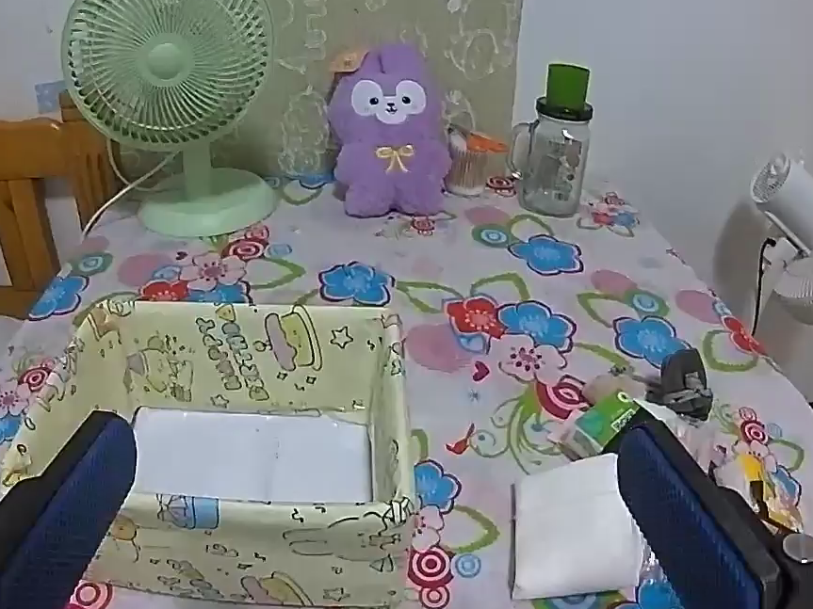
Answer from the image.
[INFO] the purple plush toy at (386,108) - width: 13.4cm
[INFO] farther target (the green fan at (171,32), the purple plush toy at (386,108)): the purple plush toy
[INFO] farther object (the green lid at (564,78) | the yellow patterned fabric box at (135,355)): the green lid
